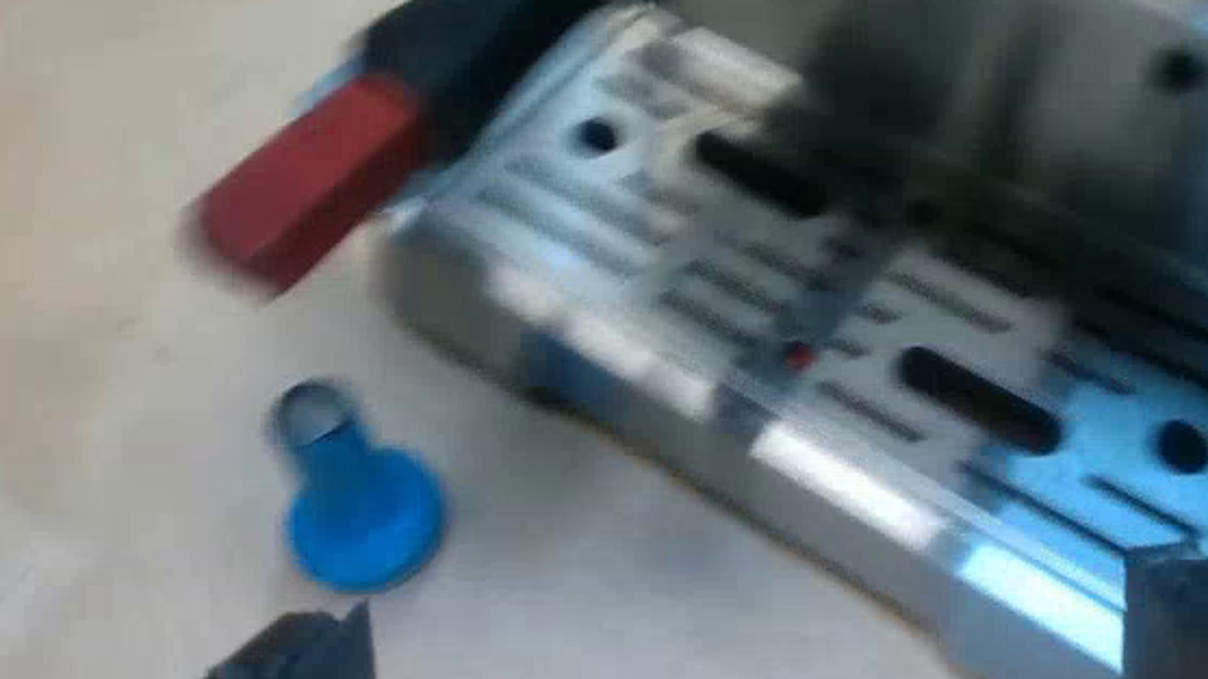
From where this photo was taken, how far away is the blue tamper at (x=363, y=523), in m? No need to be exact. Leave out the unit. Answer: 0.42
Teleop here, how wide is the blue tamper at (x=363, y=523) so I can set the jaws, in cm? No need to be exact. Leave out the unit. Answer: 4
